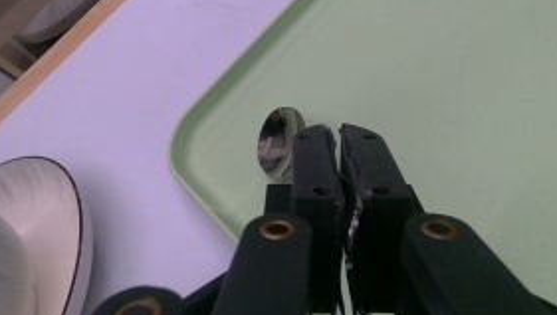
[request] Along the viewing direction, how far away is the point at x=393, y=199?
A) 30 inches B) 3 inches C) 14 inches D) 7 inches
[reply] B
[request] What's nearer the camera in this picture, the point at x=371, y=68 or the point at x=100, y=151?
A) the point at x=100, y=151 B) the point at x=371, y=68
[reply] B
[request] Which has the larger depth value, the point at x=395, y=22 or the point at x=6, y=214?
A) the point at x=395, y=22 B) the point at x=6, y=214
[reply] B
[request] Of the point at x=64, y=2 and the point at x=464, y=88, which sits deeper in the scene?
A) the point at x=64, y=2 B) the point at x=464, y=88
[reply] A
